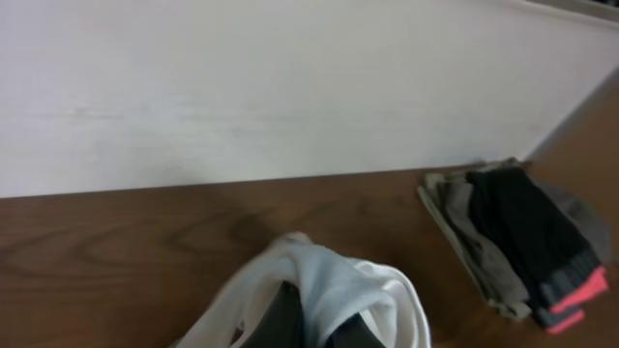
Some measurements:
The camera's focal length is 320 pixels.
The range from the camera to pixel (159, 323) is 380mm.
When pixel (23, 174) and pixel (441, 164) are compared by distance to the camera, the closer is pixel (23, 174).
Checking pixel (300, 212) against pixel (470, 140), the one with less depth is pixel (300, 212).
Pixel (432, 87) has a depth from the camera of 541mm.
The straight-line distance between pixel (548, 285) and pixel (23, 174) is 783mm.
The distance from pixel (300, 212) to pixel (159, 323) is 265mm.
